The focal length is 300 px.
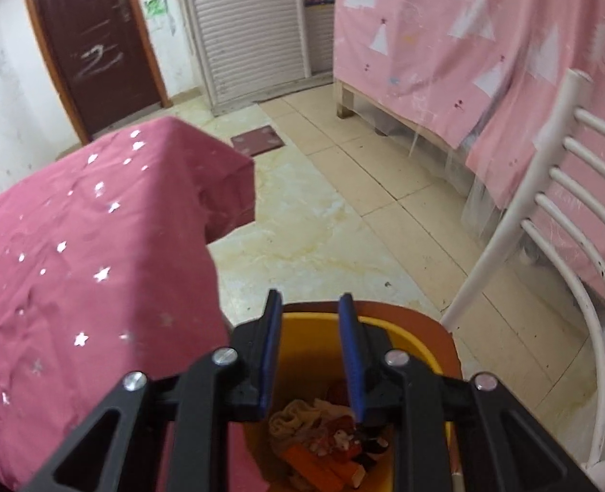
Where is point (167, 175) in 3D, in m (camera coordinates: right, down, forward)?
(-0.128, -0.065, 0.255)

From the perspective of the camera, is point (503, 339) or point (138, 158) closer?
point (138, 158)

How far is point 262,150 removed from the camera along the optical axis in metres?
1.545

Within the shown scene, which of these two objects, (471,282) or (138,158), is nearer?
(138,158)

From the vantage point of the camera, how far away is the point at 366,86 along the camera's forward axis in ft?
4.285

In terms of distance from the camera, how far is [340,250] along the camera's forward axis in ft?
3.630

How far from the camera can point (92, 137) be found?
6.662 ft

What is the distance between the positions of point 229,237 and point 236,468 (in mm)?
1092

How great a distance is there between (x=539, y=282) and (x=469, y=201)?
0.431 metres

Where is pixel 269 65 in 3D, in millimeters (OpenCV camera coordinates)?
(-235, -1255, 1785)

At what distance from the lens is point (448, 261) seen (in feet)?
3.338

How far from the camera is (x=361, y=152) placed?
1.458 m

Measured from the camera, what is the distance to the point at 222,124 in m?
1.812

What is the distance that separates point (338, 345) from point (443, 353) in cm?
25.0

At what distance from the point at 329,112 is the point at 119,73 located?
1784 mm

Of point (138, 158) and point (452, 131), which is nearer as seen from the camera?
point (138, 158)

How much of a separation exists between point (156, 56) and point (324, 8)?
4.526ft

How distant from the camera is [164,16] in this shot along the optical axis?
5.263 feet

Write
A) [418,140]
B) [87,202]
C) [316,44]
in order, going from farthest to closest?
[316,44]
[418,140]
[87,202]

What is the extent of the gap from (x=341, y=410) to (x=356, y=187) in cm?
108.6

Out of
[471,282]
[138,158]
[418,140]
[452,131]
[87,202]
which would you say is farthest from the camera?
[418,140]

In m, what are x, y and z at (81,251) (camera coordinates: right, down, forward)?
(-0.179, 0.007, 0.191)

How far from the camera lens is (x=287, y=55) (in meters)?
1.777
